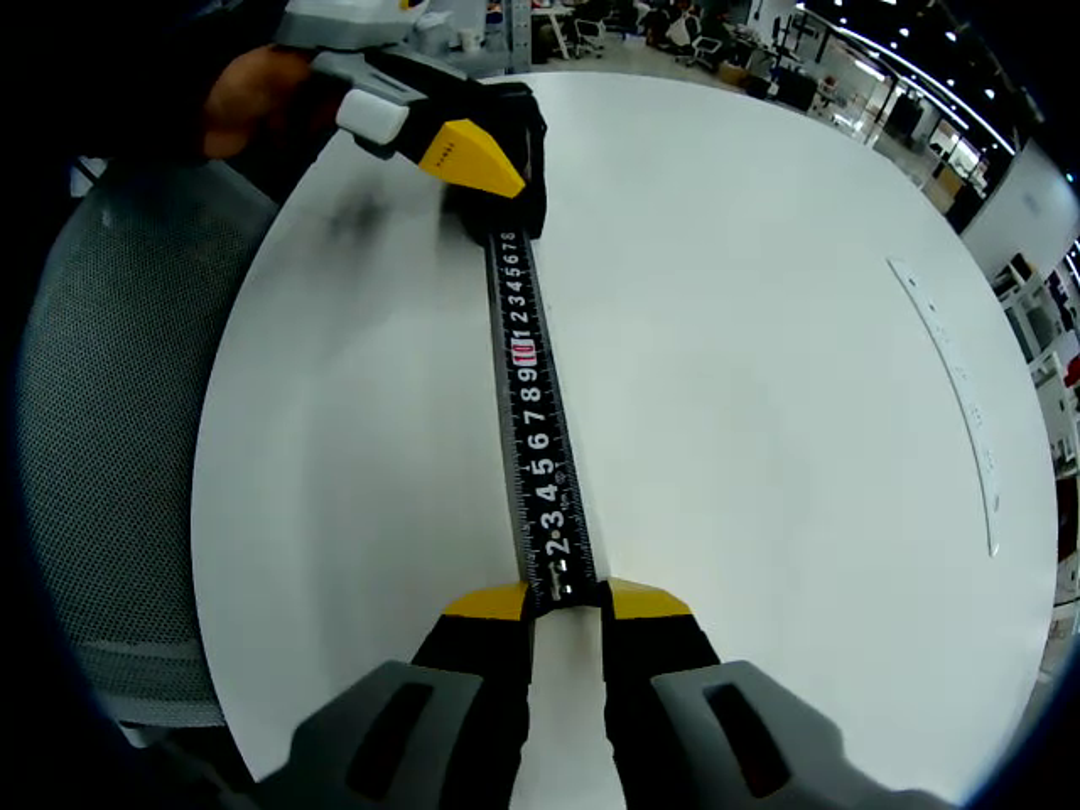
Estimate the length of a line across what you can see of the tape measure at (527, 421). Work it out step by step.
Physical size ≈ 2.4 cm
Opposite edges: (502, 426), (563, 415)
Size in the image = √((563 - 502)² + (426 - 415)²) = 62 px
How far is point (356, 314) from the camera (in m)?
0.173
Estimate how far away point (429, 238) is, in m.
0.194
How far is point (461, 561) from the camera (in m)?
0.129
